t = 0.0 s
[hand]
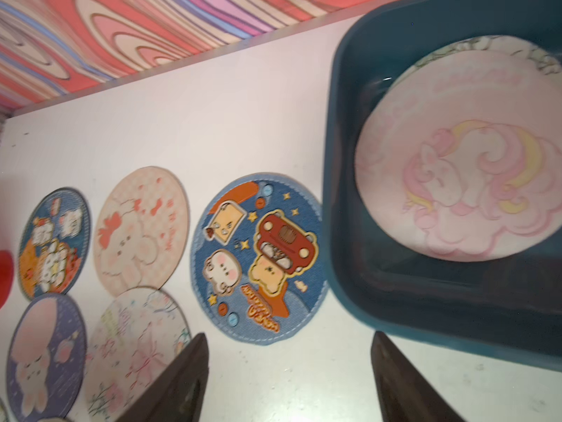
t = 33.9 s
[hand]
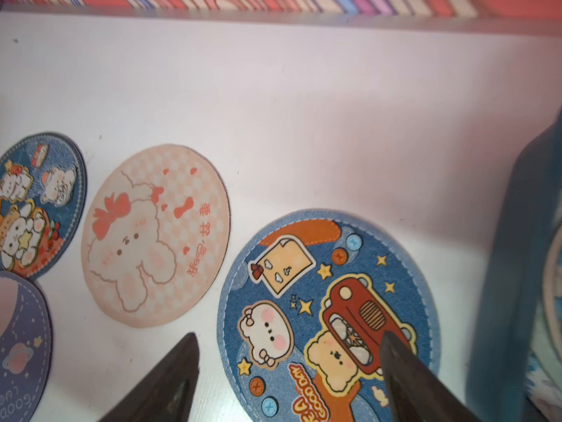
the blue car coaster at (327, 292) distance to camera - 0.201 m.
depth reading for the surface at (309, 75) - 0.250 m.
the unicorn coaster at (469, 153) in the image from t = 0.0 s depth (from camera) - 0.209 m.
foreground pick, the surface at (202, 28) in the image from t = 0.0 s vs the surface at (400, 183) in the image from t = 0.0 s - The surface at (400, 183) in the image from t = 0.0 s.
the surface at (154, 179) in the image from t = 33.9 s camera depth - 0.270 m.
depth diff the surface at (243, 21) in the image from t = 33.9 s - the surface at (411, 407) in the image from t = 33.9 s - 0.220 m.
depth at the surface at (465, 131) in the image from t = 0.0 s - 0.212 m.
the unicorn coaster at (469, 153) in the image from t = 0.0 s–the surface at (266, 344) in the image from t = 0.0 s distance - 0.264 m.
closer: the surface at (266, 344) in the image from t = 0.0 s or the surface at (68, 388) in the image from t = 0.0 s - The surface at (266, 344) in the image from t = 0.0 s.
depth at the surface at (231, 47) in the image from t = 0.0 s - 0.379 m.
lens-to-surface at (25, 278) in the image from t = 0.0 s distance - 0.420 m.
